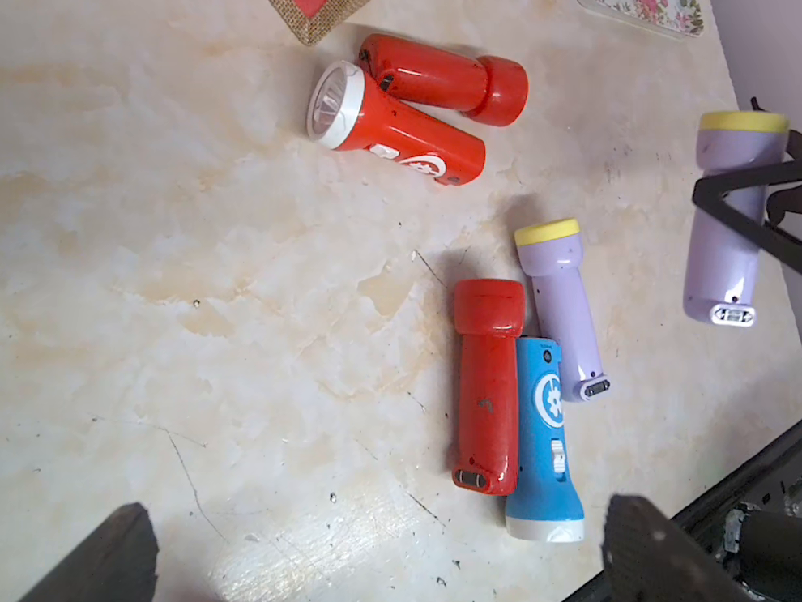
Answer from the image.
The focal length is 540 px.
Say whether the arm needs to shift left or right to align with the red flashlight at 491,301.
The answer is right.

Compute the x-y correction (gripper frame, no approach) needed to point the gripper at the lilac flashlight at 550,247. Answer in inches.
In the end effector's frame, pointing the fingers straight at the lilac flashlight at 550,247 calls for a shift of 4.8 inches right and 3.7 inches down.

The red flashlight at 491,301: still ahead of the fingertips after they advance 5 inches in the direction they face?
Yes.

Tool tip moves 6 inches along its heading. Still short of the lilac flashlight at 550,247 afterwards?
Yes.

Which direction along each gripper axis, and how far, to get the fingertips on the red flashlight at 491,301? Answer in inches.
The fingertips will meet the red flashlight at 491,301 after a gripper-frame move of 2.8 inches right, 4.0 inches down and 8.7 inches forward.

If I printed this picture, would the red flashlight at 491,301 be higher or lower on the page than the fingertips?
The red flashlight at 491,301 is higher in the picture.

